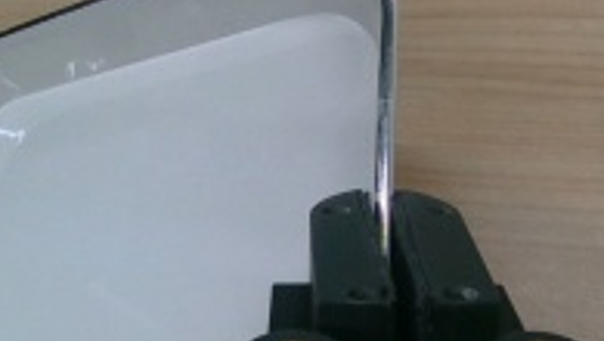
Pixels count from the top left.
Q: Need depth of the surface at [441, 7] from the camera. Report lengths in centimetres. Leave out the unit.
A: 19.1
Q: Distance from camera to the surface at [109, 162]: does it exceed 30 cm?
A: No
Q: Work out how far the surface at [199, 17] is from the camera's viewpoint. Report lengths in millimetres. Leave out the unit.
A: 191
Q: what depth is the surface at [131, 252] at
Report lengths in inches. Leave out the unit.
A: 6.9
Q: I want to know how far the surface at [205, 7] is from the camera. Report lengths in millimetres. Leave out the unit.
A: 188
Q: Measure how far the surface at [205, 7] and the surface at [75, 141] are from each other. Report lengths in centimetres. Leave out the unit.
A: 5.6
